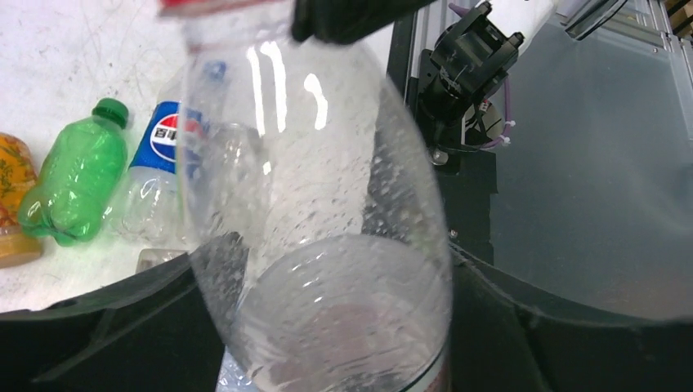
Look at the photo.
1. If someone wants to set a spoon beside the orange bottle at pixel (20,247) on the same side as the gripper, which side, left or right, in the camera's view should they use?
A) left
B) right
B
2. If this image were spun half a turn, would the gripper appear right of the green bottle at pixel (64,203)?
A) no
B) yes
A
3. With x growing to the right, is centre_x minus the green bottle at pixel (64,203)'s x less than zero?
A) no
B) yes
A
